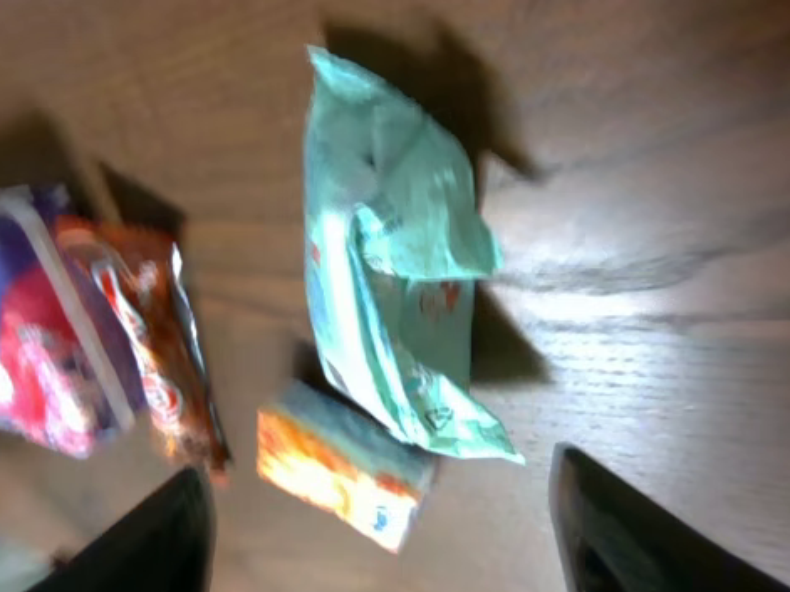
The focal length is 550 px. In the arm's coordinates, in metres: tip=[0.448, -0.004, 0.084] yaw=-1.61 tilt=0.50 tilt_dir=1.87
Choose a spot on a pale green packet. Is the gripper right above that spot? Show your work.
Pale green packet: pixel (401, 245)
Spot straight below the gripper: (508, 266)
Offset right in the image ≈ -0.019 m
Offset up in the image ≈ 0.020 m
Image right, in the arm's axes = (cos(yaw), sin(yaw)) = (cos(-1.61), sin(-1.61)) = (-0.039, -0.999)
Image up, in the arm's axes = (-sin(yaw), cos(yaw)) = (0.999, -0.039)
Move = offset right × image right + offset up × image up = -0.019 × (-0.039, -0.999) + 0.020 × (0.999, -0.039) = (0.021, 0.018) m
New position = tip + move = (0.448, -0.004) + (0.021, 0.018) = (0.469, 0.014) m
Length of the move = √(0.021² + 0.018²) = 0.028 m
Lined up (within 0.02 m)? 0.028 ≥ 0.02, so no
